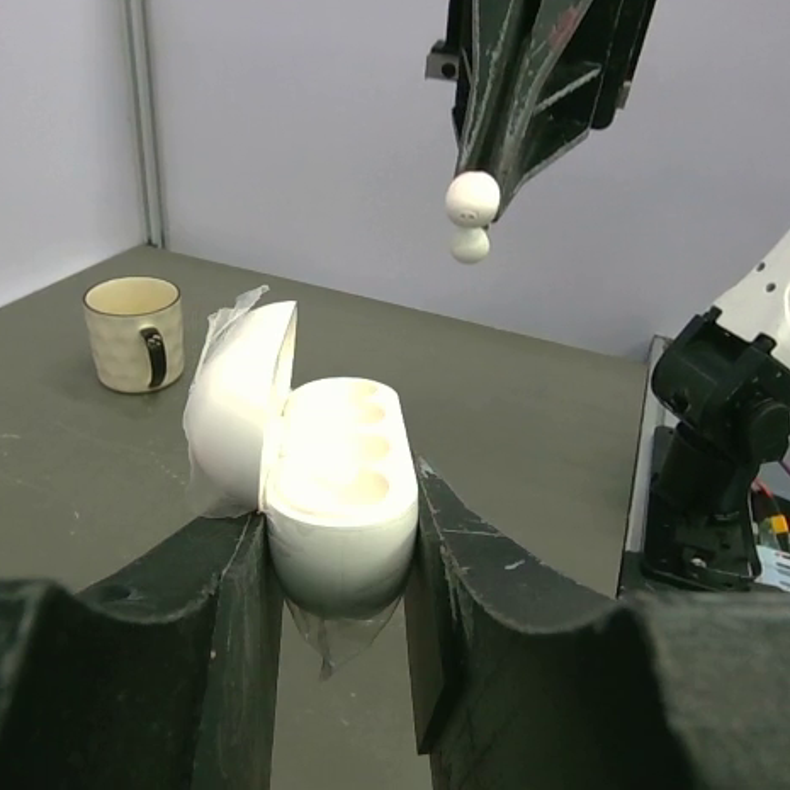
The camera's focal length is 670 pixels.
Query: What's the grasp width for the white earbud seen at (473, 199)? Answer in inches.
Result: 0.6 in
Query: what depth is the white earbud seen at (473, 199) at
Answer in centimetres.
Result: 19.1 cm
